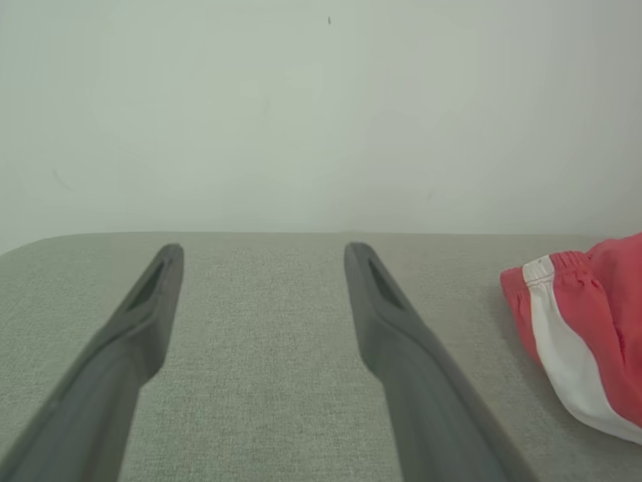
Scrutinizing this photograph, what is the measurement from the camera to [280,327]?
31.8cm

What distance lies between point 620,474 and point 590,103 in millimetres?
560

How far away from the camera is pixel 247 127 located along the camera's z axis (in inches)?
22.38

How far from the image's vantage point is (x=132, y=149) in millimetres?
554

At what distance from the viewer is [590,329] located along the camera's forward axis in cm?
26.9

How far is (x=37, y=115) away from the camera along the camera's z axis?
0.512 metres

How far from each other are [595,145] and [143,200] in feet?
2.287

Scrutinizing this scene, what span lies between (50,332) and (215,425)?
0.164 meters

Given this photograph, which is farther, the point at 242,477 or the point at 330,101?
the point at 330,101

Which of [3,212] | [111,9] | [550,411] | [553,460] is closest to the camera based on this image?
[553,460]

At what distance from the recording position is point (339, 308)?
34.4cm

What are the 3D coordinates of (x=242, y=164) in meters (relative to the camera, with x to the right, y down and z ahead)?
(-0.116, -0.114, 0.590)

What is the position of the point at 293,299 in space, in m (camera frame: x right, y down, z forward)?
(-0.024, 0.050, 0.351)

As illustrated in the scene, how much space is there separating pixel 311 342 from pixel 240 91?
1.258ft

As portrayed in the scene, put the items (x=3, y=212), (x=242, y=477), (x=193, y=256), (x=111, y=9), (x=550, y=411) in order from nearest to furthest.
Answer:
(x=242, y=477)
(x=550, y=411)
(x=193, y=256)
(x=111, y=9)
(x=3, y=212)

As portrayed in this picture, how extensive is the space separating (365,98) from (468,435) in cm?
56.1

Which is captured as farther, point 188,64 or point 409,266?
point 188,64

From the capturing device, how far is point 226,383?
267 millimetres

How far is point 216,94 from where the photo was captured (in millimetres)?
542

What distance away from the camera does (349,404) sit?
0.265 m

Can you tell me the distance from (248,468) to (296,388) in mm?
59

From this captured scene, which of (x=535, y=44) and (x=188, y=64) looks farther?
(x=535, y=44)

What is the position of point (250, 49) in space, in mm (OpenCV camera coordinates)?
(-93, -257, 524)
